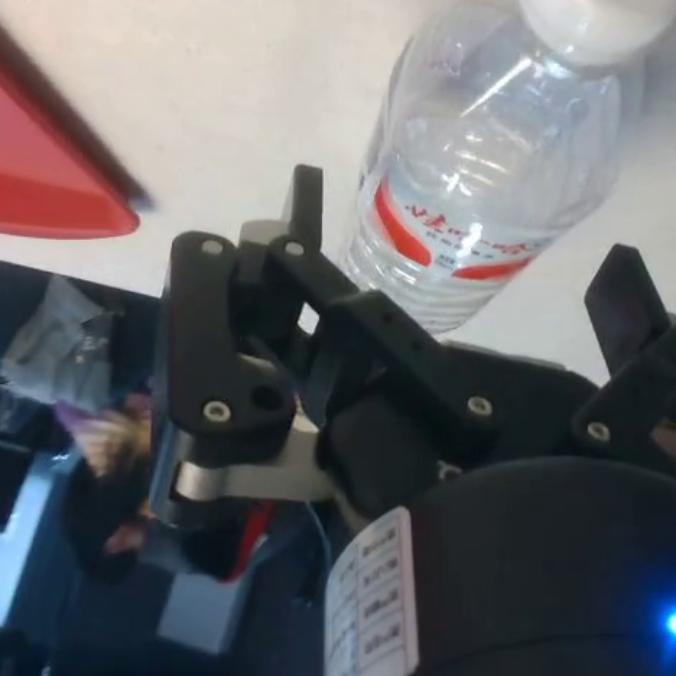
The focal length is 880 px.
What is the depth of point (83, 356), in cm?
212.0
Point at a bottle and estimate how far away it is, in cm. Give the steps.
Position in the image: (493, 155)
Edges: (390, 87), (615, 178)
Apparent size = sqrt((615 - 390)^2 + (178 - 87)^2) = 243 px
True size ≈ 6.2 cm
Depth = focal length * true size / apparent size = 880 * 6.2 / 243 = 22.5 cm
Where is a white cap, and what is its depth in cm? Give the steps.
Position in the image: (598, 25)
Edges: (529, 24), (670, 24)
Apparent size = 670 - 529 = 141 px
True size ≈ 2.7 cm
Depth = focal length * true size / apparent size = 880 * 2.7 / 141 = 16.9 cm
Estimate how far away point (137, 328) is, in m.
2.218
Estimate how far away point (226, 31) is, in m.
0.298
